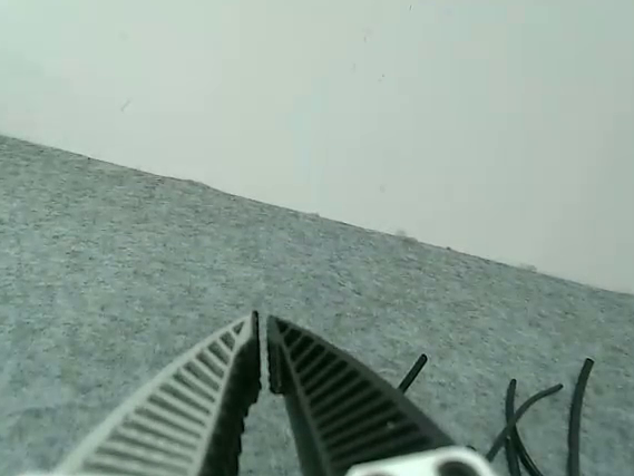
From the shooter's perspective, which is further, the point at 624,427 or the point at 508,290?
the point at 508,290

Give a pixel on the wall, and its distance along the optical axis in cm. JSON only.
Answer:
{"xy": [344, 81], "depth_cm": 40.7}

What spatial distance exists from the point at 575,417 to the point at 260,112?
0.315 m

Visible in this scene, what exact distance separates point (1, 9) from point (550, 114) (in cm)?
44.4

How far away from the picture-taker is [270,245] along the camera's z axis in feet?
1.278

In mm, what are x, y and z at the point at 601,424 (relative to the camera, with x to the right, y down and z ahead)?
(173, 113, 309)

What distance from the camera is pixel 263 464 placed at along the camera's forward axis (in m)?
0.223

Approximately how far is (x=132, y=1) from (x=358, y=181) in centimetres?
22.9

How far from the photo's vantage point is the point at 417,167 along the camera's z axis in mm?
438

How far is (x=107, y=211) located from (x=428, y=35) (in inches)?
10.92

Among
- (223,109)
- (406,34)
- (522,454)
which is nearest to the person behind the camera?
(522,454)

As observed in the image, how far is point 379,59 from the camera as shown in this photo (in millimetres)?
399

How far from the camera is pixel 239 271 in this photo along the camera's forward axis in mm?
346

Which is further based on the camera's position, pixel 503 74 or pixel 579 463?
pixel 503 74

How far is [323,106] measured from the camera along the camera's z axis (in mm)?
416

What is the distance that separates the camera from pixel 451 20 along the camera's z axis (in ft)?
1.266

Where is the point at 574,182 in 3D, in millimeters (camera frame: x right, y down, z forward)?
(222, -48, 440)

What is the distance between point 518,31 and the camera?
38.8cm
